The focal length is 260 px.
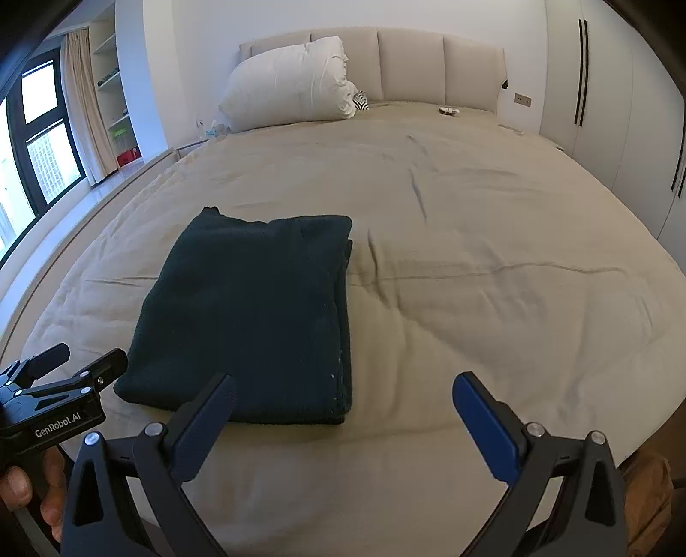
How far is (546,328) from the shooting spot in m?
0.232

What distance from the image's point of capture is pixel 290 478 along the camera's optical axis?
0.534 feet

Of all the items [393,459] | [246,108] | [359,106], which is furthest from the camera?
[359,106]

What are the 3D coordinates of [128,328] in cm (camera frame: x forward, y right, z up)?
(25.7, -27.8, -4.2)

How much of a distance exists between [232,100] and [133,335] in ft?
3.874

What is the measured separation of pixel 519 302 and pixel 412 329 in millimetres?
141

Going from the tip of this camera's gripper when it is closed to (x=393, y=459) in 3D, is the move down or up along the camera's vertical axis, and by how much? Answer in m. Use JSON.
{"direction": "down", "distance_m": 0.088}

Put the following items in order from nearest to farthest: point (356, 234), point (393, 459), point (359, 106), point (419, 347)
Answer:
point (393, 459) → point (419, 347) → point (356, 234) → point (359, 106)

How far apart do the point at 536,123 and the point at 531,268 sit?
9.118ft

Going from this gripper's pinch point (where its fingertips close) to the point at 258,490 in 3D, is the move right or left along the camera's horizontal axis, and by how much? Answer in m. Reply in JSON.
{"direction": "left", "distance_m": 0.066}

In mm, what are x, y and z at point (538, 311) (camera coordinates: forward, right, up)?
(250, 232, -18)

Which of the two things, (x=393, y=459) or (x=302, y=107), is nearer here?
(x=393, y=459)

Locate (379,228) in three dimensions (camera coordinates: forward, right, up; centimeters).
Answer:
(37.0, 5.3, 9.8)

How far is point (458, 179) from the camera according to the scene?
1.624 ft

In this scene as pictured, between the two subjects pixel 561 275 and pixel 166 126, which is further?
pixel 166 126

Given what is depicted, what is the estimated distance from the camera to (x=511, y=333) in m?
0.235

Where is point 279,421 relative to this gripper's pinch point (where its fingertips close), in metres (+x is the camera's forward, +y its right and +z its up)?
(0.057, -0.051, -0.061)

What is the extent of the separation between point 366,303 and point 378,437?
0.137 m

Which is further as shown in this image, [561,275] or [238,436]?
[561,275]

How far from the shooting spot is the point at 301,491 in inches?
6.15

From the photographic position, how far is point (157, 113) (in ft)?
4.030

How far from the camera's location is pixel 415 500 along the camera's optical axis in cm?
14.6

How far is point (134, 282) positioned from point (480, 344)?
48.0cm

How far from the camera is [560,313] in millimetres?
242

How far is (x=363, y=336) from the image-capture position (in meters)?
0.248

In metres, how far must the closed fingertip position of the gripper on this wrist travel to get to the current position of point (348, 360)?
0.096

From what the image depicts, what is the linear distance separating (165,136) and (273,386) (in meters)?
2.170
